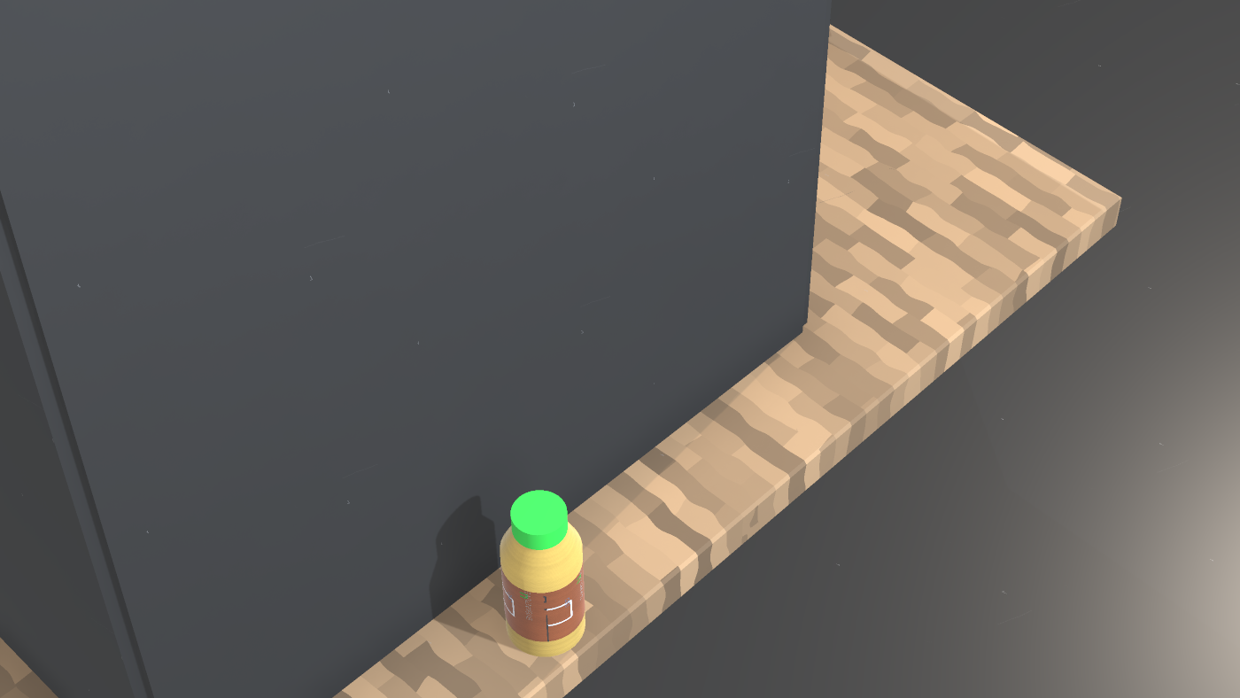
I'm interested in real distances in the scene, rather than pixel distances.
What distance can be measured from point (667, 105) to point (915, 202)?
1.231ft

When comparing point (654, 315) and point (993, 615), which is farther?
point (993, 615)

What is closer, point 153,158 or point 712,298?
point 153,158

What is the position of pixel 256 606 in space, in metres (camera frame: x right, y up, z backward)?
(-0.183, -0.129, -1.124)

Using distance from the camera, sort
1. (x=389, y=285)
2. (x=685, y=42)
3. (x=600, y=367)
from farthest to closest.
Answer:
(x=600, y=367), (x=685, y=42), (x=389, y=285)

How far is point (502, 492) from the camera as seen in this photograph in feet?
4.072

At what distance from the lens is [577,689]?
6.964ft

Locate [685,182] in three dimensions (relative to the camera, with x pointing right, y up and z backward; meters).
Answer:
(0.035, 0.089, -1.203)

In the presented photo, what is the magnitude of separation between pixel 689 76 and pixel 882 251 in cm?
34.0

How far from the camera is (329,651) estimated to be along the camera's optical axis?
3.933ft

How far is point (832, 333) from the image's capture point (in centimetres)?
140.3

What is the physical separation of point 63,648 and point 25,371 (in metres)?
0.277

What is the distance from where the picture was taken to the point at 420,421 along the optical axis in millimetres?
1141

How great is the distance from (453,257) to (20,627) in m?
0.332

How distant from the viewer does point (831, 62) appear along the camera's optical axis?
157.4 centimetres

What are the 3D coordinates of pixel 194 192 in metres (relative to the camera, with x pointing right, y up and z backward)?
(-0.176, 0.064, -0.922)

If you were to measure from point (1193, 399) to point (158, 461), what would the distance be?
157.6 centimetres

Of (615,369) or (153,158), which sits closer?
(153,158)

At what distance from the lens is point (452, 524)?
4.003 feet

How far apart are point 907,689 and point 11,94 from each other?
1.450 metres

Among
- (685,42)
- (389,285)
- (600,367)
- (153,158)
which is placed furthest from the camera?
(600,367)

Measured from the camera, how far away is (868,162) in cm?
150.6

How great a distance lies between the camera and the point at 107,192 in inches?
34.86
